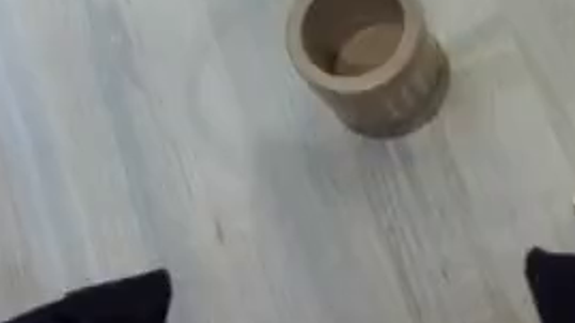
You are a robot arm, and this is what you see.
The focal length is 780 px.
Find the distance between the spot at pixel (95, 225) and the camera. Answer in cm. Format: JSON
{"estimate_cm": 40.2}
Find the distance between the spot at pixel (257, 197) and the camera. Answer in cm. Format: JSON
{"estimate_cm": 38.0}
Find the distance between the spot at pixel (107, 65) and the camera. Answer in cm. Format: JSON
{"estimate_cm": 42.1}
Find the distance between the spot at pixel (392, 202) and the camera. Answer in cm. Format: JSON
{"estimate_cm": 36.0}
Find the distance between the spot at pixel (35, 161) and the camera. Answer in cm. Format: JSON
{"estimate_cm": 42.1}
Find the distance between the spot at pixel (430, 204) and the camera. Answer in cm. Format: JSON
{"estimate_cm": 35.4}
